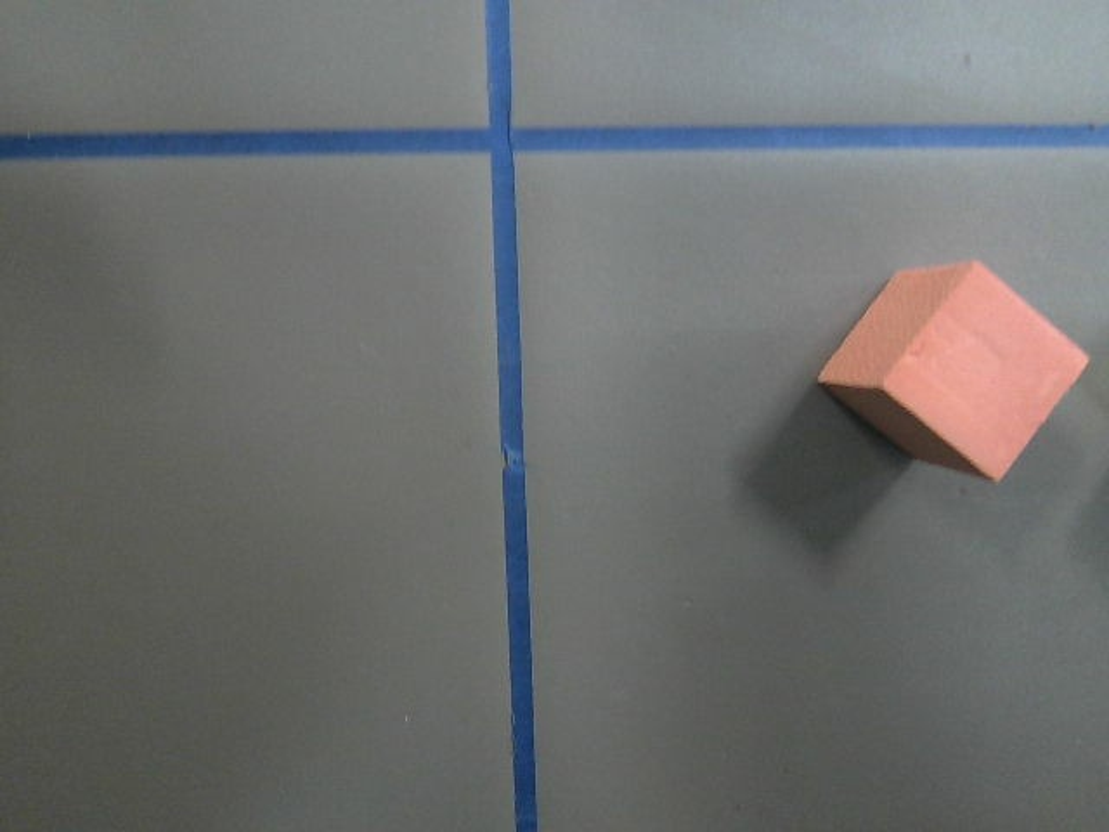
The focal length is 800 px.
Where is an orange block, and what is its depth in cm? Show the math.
Position in the image: (959, 363)
Opposite edges: (873, 302), (1035, 432)
Size in pixels = sqrt((1035 - 873)^2 + (432 - 302)^2) = 208 px
Physical size ≈ 8.3 cm
Depth = focal length * physical size / size in pixels = 800 * 8.3 / 208 = 31.9 cm
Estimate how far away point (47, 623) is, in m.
0.337
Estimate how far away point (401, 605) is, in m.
0.351
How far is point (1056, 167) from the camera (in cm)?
35.7
